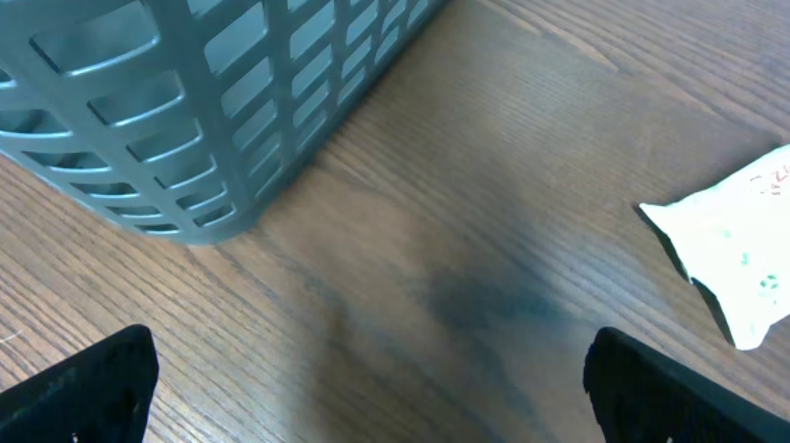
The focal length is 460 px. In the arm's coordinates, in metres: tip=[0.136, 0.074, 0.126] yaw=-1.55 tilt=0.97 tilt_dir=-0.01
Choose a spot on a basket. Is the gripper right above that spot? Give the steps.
Basket: pixel (157, 63)
Spot straight below the gripper: (350, 405)
Offset right in the picture ~ -0.054 m
Offset up in the picture ~ 0.065 m
Picture right, in the arm's axes = (cos(yaw), sin(yaw)) = (cos(-1.55), sin(-1.55)) = (0.021, -1.000)
Picture up, in the arm's axes = (-sin(yaw), cos(yaw)) = (1.000, 0.021)
Move = offset right * picture right + offset up * picture up = -0.054 * (0.021, -1.000) + 0.065 * (1.000, 0.021) = (0.064, 0.055) m
Target = tip + move = (0.136, 0.074) + (0.064, 0.055) = (0.200, 0.129) m
Distance to move = sqrt(0.064**2 + 0.055**2) = 0.084 m
Lined up (within 0.02 m)? 0.084 >= 0.02, so no
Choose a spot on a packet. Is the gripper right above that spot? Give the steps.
Packet: pixel (737, 227)
Spot straight below the gripper: (350, 405)
Offset right in the picture ~ 0.204 m
Offset up in the picture ~ 0.086 m
Picture right, in the arm's axes = (cos(yaw), sin(yaw)) = (cos(-1.55), sin(-1.55)) = (0.021, -1.000)
Picture up, in the arm's axes = (-sin(yaw), cos(yaw)) = (1.000, 0.021)
Move = offset right * picture right + offset up * picture up = 0.204 * (0.021, -1.000) + 0.086 * (1.000, 0.021) = (0.090, -0.202) m
Target = tip + move = (0.136, 0.074) + (0.090, -0.202) = (0.226, -0.128) m
Distance to move = sqrt(0.090**2 + (-0.202)**2) = 0.221 m
Lined up (within 0.02 m)? 0.221 >= 0.02, so no
